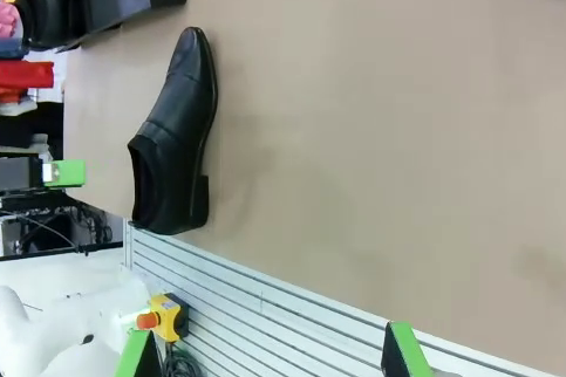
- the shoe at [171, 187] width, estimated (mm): 86
